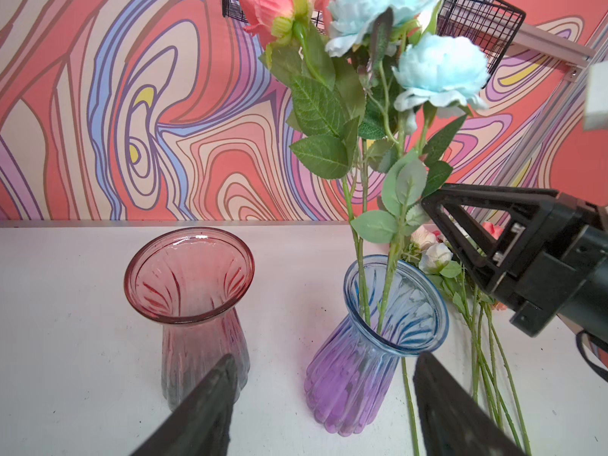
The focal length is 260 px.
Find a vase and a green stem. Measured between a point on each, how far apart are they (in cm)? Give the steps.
Vase: pixel (350, 371), depth ≈ 27.4 cm
Green stem: pixel (525, 437), depth ≈ 38.0 cm
Gap across the image ≈ 31.1 cm
Depth gap = 38.0 − 27.4 = 10.6 cm
Distance = √(gap across the image² + depth gap²) = √(31.1² + 10.6²) = 32.9 cm
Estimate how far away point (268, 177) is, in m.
0.582
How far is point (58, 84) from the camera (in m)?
0.393
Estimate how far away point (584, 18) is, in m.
0.543
